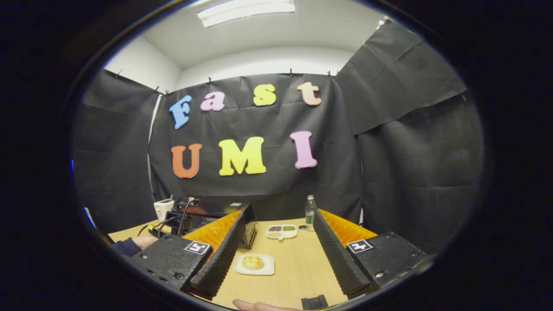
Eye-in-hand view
(1) From this vantage point, how far off is the spot at pixel 310,137? Use millimeters. Just the number.
Solution: 1027
(2) From this vantage point, how far off is the spot at pixel 300,102? Use millimeters. Just the number.
Solution: 1100
(3) the spot at pixel 238,62 vs the spot at pixel 239,112, which is further away
Solution: spot at pixel 238,62
(4) Which is more close to camera, the spot at pixel 355,120 or the spot at pixel 286,237?
Solution: spot at pixel 286,237
(5) The spot at pixel 284,66 — depth? Use millimeters. Just the number.
Solution: 1283
